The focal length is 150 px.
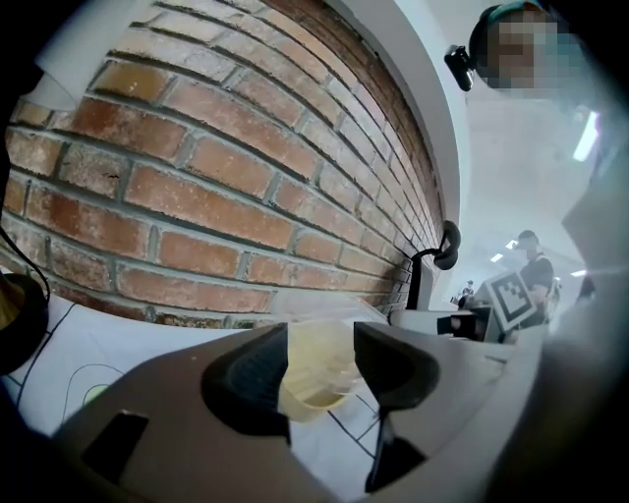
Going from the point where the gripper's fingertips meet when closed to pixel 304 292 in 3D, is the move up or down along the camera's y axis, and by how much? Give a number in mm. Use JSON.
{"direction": "down", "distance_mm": 29}

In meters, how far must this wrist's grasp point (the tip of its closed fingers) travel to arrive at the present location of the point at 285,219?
0.164

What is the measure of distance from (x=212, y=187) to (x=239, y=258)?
0.102 m

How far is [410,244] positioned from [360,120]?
0.536 metres

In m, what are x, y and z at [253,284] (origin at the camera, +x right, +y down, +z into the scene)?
(-0.100, 0.052, 0.223)

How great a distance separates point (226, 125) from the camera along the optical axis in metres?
0.134

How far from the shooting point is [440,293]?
1809mm

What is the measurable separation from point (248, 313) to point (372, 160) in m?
0.414

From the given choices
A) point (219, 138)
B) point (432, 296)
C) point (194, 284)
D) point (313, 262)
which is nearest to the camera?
point (219, 138)

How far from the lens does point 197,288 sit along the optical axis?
6.74 inches

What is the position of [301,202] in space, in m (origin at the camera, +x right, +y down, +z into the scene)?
(-0.024, -0.079, 0.232)

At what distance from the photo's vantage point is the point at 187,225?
14.6 centimetres

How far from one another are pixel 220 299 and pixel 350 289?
12.30 inches

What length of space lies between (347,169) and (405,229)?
1.248 feet

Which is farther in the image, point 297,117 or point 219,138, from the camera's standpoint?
point 297,117

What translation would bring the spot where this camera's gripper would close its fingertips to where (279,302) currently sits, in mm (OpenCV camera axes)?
(-77, 41, 155)

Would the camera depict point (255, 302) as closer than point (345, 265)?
Yes

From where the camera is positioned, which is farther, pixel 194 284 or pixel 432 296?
pixel 432 296

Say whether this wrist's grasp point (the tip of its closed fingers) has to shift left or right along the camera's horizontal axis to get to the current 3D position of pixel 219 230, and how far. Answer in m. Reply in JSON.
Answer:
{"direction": "left", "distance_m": 0.133}

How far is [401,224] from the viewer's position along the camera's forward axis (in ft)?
1.586

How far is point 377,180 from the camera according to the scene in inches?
13.16

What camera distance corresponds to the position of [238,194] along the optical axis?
17.3cm

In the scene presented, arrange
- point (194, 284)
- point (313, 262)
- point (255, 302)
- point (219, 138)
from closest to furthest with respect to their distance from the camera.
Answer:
point (219, 138), point (194, 284), point (255, 302), point (313, 262)

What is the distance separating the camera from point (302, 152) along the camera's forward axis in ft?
0.673

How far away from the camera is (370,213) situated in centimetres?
35.1

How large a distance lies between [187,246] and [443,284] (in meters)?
2.712

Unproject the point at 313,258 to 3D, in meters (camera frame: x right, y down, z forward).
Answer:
(-0.006, 0.014, 0.282)
